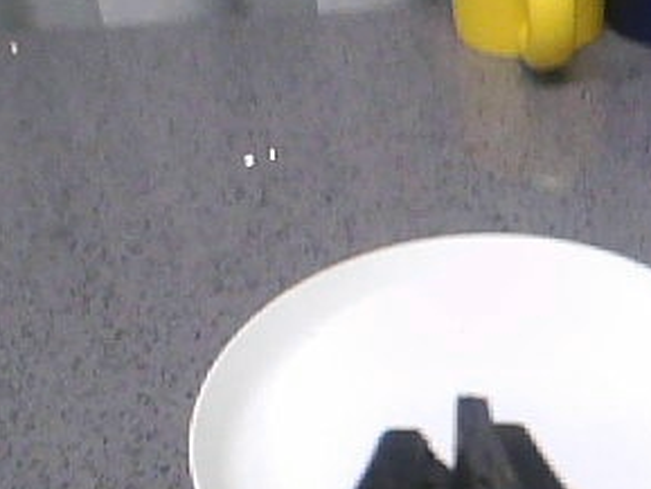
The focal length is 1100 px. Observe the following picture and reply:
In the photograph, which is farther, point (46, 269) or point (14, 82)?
point (14, 82)

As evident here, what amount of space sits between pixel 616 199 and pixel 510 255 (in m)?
0.076

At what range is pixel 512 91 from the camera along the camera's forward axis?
57.4 cm

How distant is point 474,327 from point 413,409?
0.047m

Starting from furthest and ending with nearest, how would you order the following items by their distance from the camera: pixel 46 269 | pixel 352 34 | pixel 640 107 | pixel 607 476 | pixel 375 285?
pixel 352 34 → pixel 640 107 → pixel 46 269 → pixel 375 285 → pixel 607 476

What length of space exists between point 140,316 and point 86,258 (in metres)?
0.054

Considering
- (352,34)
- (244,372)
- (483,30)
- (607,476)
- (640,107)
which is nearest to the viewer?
(607,476)

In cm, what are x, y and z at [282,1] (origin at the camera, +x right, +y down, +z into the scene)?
(-2.7, -15.6, 71.9)

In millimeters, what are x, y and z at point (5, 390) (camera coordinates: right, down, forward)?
(-118, 54, 428)

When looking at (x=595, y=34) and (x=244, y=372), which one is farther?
(x=595, y=34)

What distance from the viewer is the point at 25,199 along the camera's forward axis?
1.784ft

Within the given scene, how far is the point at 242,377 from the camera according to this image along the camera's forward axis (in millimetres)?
395

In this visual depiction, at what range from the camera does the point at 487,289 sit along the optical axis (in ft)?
1.405

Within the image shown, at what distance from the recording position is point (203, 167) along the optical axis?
54.8cm

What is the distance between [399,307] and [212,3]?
0.347 meters

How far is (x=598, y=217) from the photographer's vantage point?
0.468m

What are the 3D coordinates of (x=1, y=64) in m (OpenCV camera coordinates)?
(-0.191, -0.107, 0.686)

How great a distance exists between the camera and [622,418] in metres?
0.367

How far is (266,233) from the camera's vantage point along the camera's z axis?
0.493 meters

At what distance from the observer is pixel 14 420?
1.356ft

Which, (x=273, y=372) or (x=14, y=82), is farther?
(x=14, y=82)

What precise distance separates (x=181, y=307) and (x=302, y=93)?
186 mm

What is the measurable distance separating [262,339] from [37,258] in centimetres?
14.0
